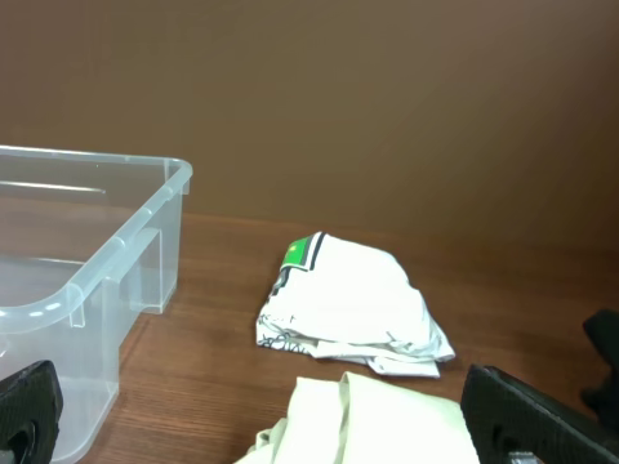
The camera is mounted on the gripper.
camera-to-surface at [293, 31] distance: 523 millimetres
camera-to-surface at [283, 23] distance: 519 millimetres
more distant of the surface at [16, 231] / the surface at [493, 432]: the surface at [16, 231]
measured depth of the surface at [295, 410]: 252 millimetres
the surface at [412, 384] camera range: 362 millimetres
